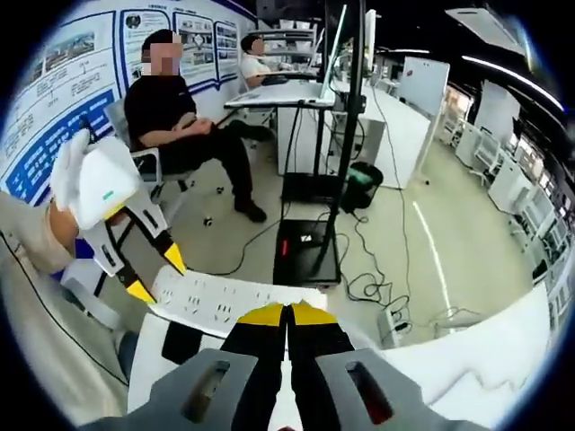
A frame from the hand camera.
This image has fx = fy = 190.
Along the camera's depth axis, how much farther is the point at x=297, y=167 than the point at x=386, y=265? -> Subtracting the depth of the point at x=386, y=265 from that of the point at x=297, y=167 gives 59 cm.
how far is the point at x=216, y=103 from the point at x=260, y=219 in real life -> The point at x=216, y=103 lies at a distance from the point at x=260, y=219 of about 231 cm.
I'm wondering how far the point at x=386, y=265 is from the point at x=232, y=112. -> A string stretched from the point at x=232, y=112 to the point at x=386, y=265 would measure 346 cm.
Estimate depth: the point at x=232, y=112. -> The range from the camera to the point at x=232, y=112 is 306 cm.
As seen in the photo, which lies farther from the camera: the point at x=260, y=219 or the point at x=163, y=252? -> Of the point at x=260, y=219 and the point at x=163, y=252, the more distant from the viewpoint is the point at x=260, y=219.
